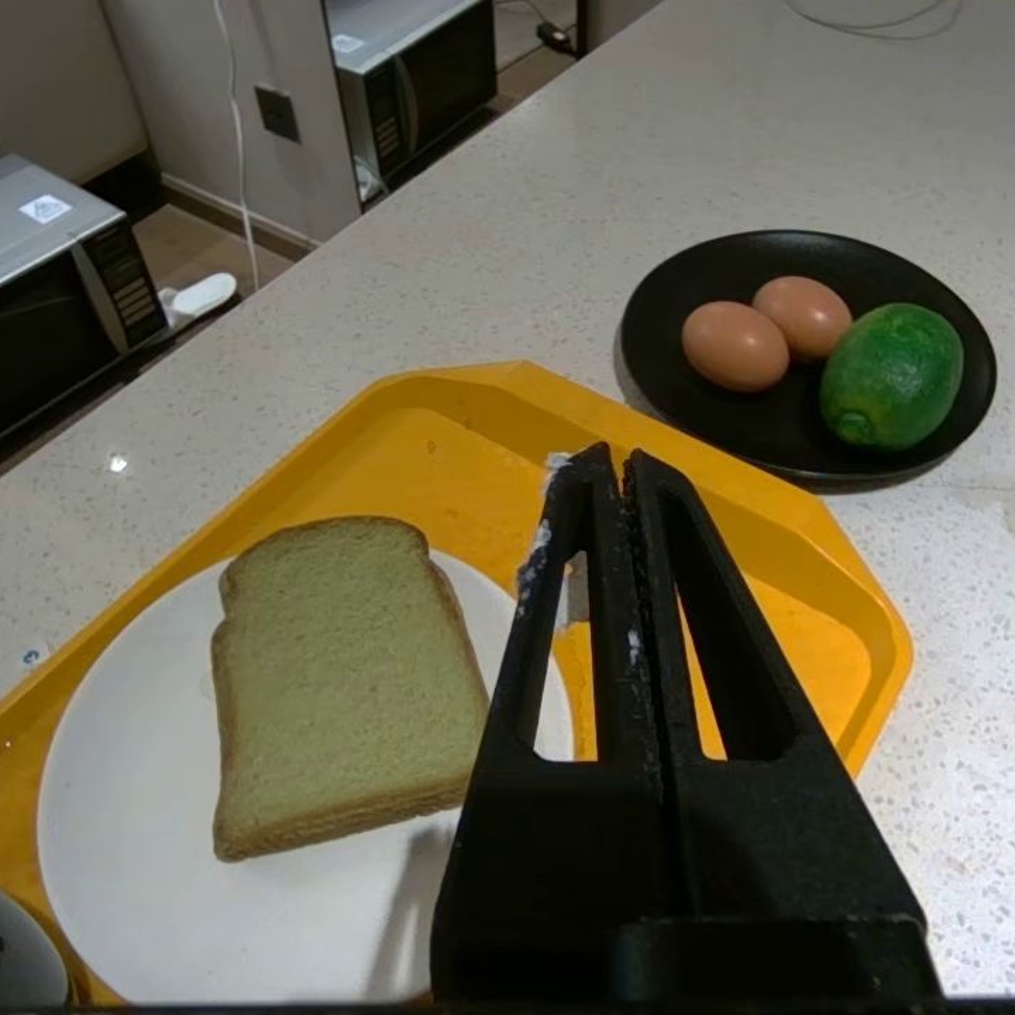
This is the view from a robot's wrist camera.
the bread @ (347, 681) breadth - 10 cm
proximity winner the yellow tray @ (429, 453) vs the bread @ (347, 681) - The bread
the yellow tray @ (429, 453) / the white plate @ (298, 925) distance - 23 cm
the white plate @ (298, 925) distance from lens - 31 cm
